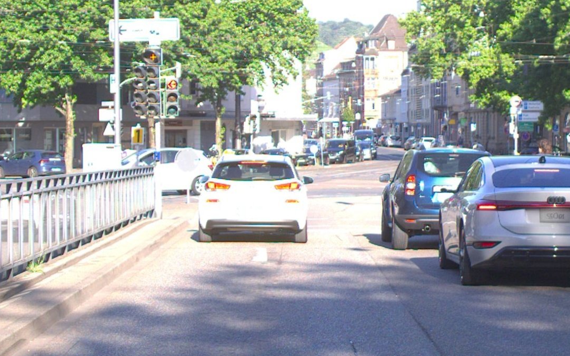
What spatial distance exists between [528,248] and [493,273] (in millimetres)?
868

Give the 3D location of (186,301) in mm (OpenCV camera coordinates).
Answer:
(-974, 1220, 17886)

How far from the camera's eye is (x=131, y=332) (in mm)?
15017

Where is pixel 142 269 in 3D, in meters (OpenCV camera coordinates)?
(-1.78, 1.14, 22.61)

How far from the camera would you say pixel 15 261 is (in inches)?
677

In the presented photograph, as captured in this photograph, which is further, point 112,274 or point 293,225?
point 293,225

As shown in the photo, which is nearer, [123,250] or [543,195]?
[543,195]

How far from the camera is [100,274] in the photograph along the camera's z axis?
19848mm

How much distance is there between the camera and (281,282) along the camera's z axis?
67.7ft

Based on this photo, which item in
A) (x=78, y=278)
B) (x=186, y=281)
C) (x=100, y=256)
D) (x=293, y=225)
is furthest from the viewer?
(x=293, y=225)

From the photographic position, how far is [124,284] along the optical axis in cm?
2003

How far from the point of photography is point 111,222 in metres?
25.2

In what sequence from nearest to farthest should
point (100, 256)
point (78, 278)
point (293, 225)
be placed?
point (78, 278), point (100, 256), point (293, 225)

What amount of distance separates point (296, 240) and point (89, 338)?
51.3 ft

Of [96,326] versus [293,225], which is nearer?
[96,326]

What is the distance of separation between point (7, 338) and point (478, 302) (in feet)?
21.2

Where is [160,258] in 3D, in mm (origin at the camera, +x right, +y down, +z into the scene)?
(-1723, 1114, 24968)

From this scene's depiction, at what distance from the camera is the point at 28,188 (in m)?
17.9

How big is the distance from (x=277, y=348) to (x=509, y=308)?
451cm

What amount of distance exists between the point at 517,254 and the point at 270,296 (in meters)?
2.87

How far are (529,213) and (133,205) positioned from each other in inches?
404

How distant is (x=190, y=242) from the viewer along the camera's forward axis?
29291 mm

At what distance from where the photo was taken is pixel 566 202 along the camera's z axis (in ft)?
64.2
